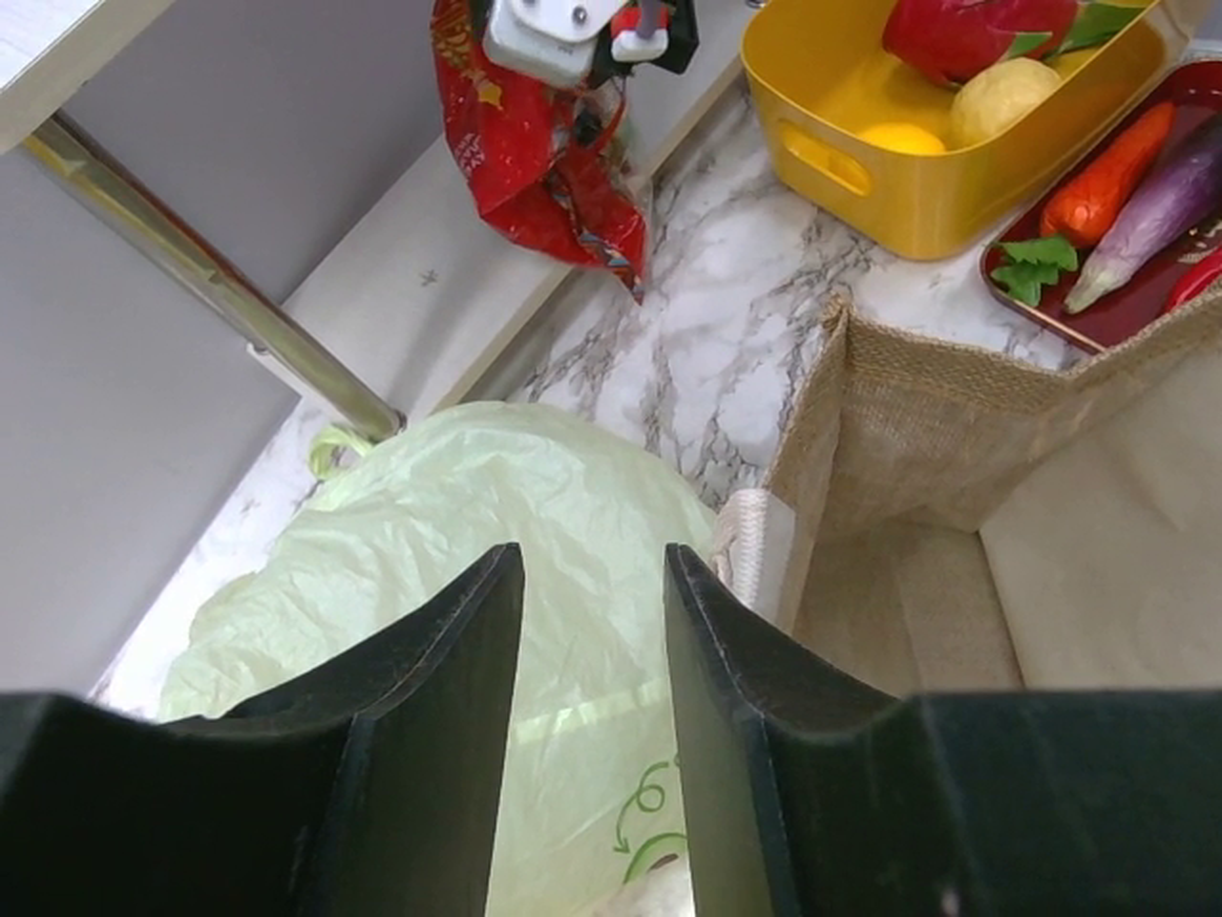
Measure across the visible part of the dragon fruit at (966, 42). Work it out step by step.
Real size ≈ 12.3 cm
Edges: (883, 42), (1062, 42)
Size in pixels = 1062 - 883 = 179 px
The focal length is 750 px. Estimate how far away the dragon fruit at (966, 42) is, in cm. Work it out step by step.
Depth = focal length · real size / size in pixels = 750 · 12.3 / 179 = 51.5 cm
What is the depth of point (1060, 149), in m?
0.489
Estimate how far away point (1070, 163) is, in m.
0.511
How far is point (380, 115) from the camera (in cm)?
61.8
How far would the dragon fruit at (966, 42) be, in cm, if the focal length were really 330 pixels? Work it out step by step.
Depth = focal length · real size / size in pixels = 330 · 12.3 / 179 = 22.7 cm
